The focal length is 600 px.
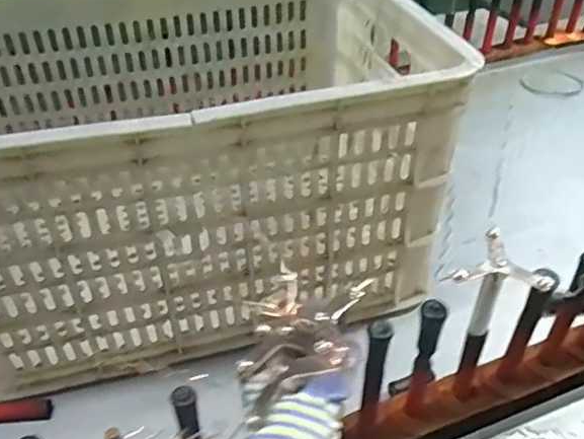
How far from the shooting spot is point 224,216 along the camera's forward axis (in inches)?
21.44

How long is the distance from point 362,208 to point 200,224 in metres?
0.160

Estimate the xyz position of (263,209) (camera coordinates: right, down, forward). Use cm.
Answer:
(-2.6, -0.9, 55.3)

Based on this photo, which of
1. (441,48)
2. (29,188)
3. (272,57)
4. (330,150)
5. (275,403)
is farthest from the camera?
(272,57)

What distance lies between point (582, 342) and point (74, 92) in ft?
2.292

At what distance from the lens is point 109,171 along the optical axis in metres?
0.474

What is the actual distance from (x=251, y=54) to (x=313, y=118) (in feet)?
1.278

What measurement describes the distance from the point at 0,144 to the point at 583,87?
108.1 cm

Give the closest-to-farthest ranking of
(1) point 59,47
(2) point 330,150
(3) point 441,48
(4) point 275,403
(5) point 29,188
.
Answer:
(4) point 275,403, (5) point 29,188, (2) point 330,150, (3) point 441,48, (1) point 59,47

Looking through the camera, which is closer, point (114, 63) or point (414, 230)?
point (414, 230)

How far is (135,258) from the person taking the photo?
544 millimetres

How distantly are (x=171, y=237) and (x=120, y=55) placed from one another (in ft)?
1.203

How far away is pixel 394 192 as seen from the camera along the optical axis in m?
0.587

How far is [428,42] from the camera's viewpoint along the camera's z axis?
0.612m

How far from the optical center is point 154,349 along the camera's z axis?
62.8 cm

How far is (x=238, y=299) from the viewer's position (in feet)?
2.002

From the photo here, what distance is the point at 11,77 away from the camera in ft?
2.571

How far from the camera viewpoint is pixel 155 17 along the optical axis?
30.48 inches

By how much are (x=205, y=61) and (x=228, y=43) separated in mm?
39

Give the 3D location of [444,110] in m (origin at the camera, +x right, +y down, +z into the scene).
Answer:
(0.136, -0.097, 0.540)

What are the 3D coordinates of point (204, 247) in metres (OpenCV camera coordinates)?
(-0.082, 0.027, 0.563)

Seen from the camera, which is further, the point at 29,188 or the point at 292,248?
the point at 292,248

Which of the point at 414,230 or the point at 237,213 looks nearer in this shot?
the point at 237,213
